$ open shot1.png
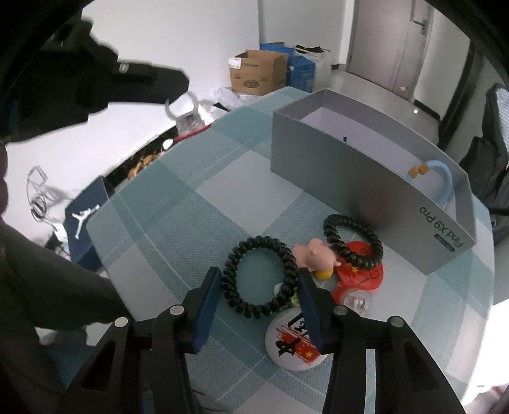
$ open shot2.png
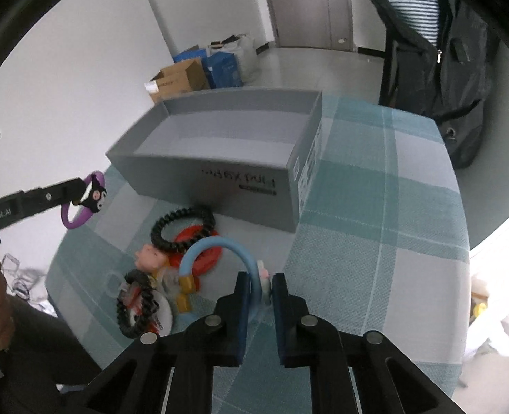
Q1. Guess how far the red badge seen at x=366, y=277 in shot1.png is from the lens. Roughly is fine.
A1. 0.12 m

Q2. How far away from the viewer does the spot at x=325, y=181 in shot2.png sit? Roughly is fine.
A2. 0.17 m

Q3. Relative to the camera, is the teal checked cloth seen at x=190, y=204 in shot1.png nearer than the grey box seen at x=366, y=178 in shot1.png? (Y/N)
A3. N

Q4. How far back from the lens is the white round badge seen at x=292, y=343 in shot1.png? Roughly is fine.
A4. 0.10 m

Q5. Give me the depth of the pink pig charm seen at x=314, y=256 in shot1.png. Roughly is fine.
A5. 0.12 m

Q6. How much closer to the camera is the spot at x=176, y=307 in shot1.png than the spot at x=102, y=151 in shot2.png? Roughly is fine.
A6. 0.75 m

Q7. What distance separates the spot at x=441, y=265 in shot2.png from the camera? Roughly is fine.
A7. 0.10 m

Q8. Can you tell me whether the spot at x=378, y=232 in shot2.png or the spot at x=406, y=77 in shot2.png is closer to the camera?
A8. the spot at x=378, y=232 in shot2.png

